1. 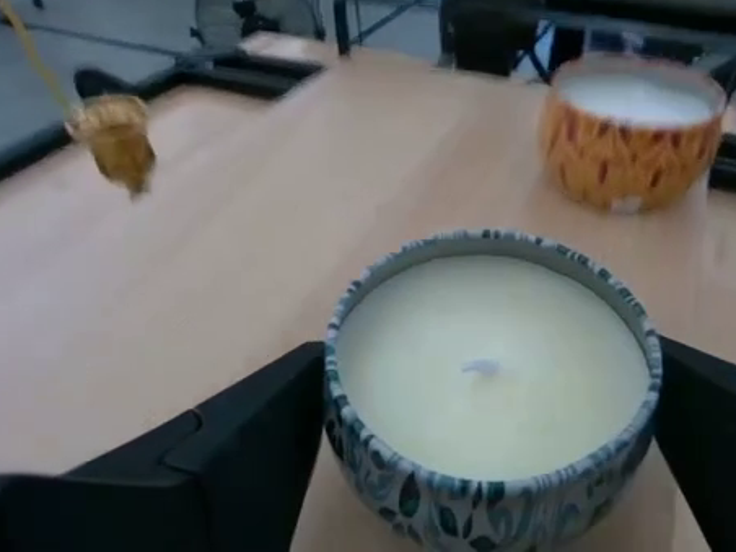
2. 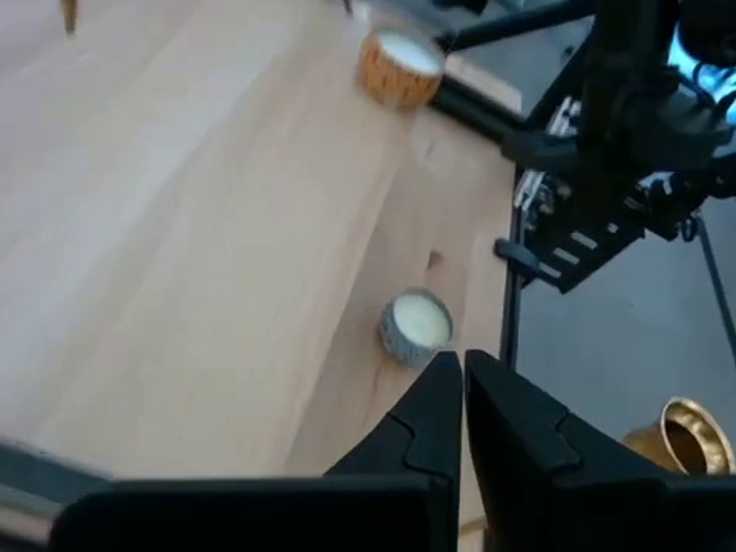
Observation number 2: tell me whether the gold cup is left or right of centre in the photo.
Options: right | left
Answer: right
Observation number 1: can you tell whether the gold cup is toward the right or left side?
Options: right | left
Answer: left
